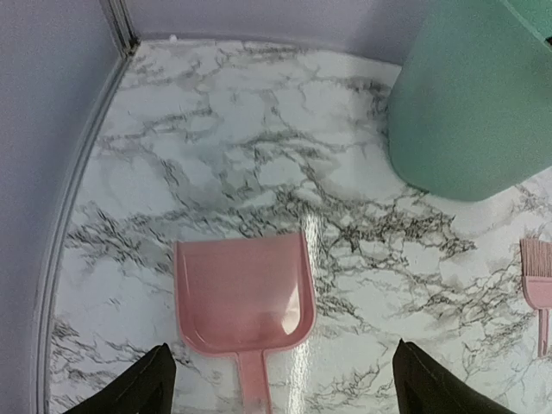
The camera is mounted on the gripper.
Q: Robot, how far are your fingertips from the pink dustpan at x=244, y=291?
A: approximately 217 mm
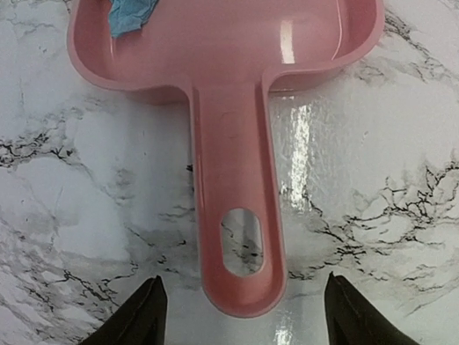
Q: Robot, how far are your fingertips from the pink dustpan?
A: approximately 129 mm
